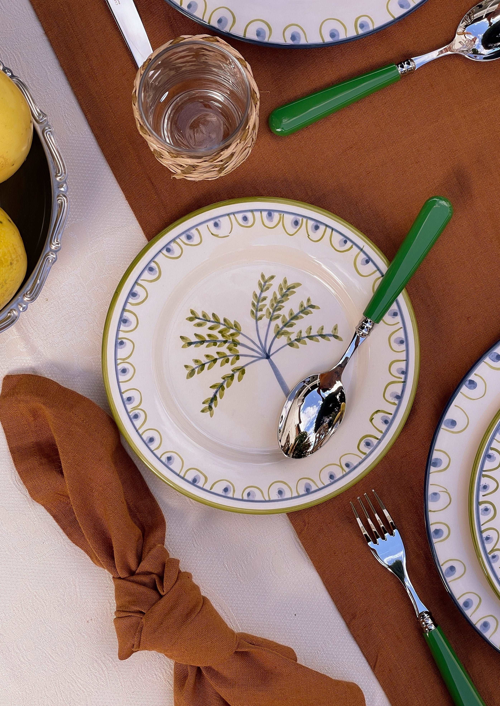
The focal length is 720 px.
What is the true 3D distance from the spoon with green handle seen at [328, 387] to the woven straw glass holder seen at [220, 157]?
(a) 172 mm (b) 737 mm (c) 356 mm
a
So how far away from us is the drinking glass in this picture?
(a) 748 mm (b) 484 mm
b
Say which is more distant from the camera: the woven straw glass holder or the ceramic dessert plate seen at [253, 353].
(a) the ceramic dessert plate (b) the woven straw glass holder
a
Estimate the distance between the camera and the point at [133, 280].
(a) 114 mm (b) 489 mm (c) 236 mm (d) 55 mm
b
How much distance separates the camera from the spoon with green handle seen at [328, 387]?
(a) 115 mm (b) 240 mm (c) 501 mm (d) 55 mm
c
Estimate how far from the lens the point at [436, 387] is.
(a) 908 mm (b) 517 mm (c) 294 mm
b
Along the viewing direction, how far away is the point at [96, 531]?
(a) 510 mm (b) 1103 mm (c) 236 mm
a
